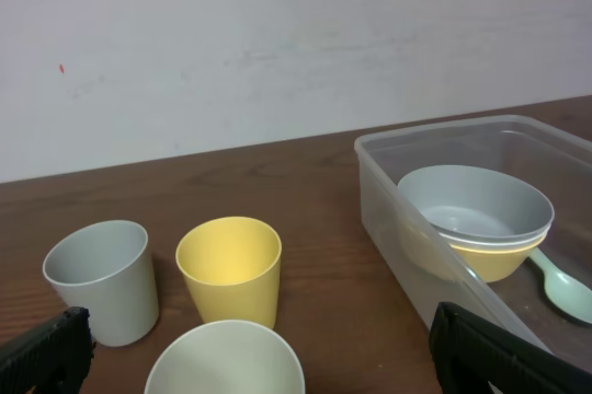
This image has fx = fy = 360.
Compared with the right side of the image, does the left side show less or more of the pale round plastic cup at x=115, y=275?
More
Which side of the yellow cup at x=227, y=253 is the pale round plastic cup at x=115, y=275 on, right or left?
Left
